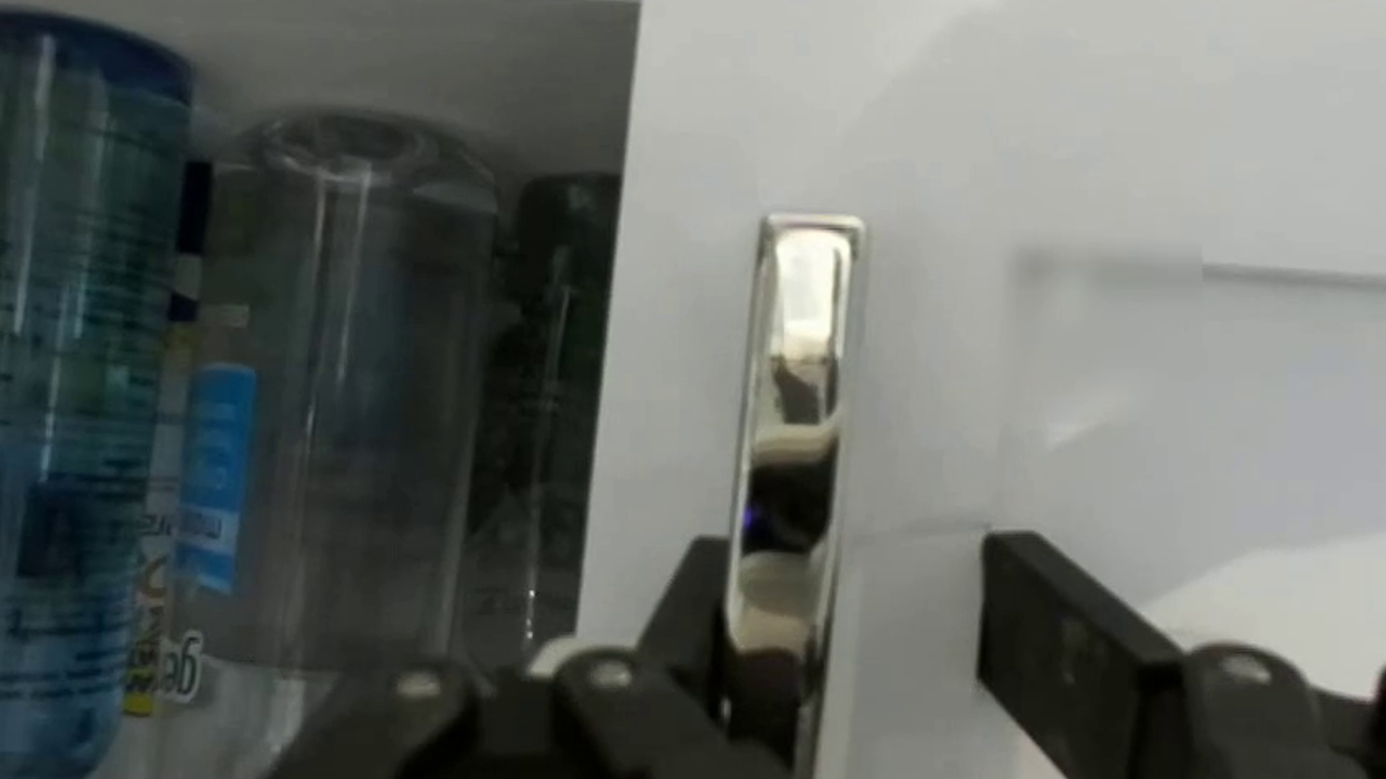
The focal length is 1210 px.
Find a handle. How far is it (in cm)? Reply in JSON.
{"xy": [783, 530], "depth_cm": 14.5}
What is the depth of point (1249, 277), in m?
0.167
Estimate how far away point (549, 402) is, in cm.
30.4
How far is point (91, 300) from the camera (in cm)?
24.7
